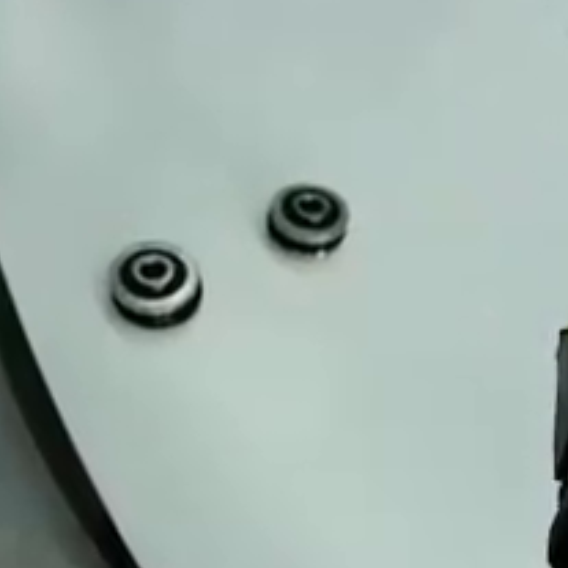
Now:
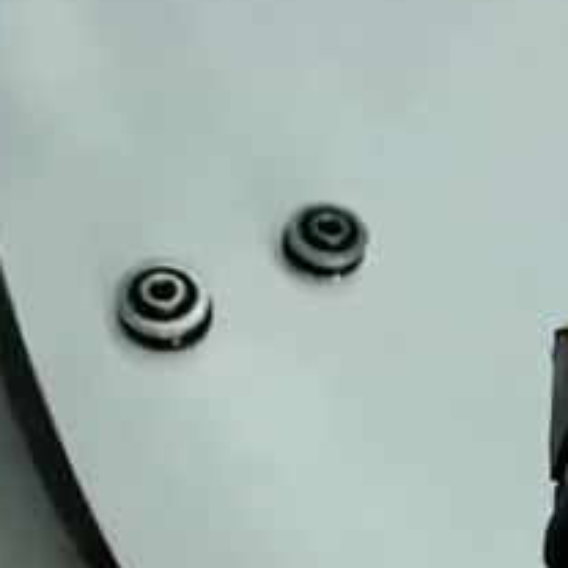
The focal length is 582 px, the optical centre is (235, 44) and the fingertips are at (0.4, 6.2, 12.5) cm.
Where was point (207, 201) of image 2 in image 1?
[193, 189]
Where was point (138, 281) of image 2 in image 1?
[129, 262]
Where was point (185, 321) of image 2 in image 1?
[175, 299]
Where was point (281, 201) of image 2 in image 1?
[264, 184]
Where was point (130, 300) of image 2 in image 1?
[122, 280]
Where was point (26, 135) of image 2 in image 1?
[15, 132]
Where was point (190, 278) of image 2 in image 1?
[179, 258]
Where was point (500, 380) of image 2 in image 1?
[488, 356]
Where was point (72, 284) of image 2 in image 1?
[67, 269]
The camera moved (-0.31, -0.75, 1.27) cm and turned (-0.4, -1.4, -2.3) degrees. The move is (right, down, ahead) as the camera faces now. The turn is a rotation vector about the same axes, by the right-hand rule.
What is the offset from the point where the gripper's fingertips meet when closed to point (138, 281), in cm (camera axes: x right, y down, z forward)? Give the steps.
In image 1: (129, 262)
Lens distortion: noticeable, but triangulation still works here
Without the rotation = (129, 262) rotated by (0.4, 1.4, 2.3) degrees = (135, 252)
Disparity in y = 252 - 281 = -29 px
Pixels from centre = 252 - 44 = 208 px
Depth = (focal length * move down - pixels from centre * move ahead) / disparity = (582 * (-0.75) - 208 * 1.27) / (-29) = (-436.5 - 264.16) / (-29) = -700.66 / (-29) = 24.2 cm
Right of the camera: about -4.3 cm
Down from the camera: about 10.5 cm
From the fingertips = (right, down, depth) - fingertips = (-4.3, 10.5, 24.2) - (0.4, 6.2, 12.5) = (-4.7, 4.3, 11.7) cm
Between the fingers? no
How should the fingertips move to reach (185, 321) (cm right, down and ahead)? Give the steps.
In image 1: (175, 299)
Lens distortion: too large to triangulate
Estimated depth: about 22.7 cm
Right of the camera: about -2.1 cm
Down from the camera: about 11.8 cm
From the fingertips = (right, down, depth) - fingertips = (-2.1, 11.8, 22.7) - (0.4, 6.2, 12.5) = (-2.5, 5.6, 10.2) cm
Between the fingers? no
